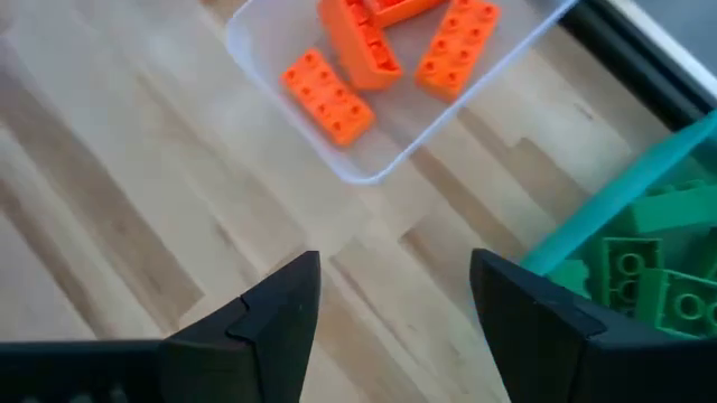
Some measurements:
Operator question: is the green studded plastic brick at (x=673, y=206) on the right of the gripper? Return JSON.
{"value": true}
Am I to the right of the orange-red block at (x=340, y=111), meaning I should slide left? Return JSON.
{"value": true}
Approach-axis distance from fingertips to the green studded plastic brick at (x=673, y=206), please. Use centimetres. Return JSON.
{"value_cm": 9.9}
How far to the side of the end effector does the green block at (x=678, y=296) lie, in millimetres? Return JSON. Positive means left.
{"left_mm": -158}
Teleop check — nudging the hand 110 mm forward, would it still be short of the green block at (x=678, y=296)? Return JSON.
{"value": false}
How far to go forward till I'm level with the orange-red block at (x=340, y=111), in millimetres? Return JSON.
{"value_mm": 151}
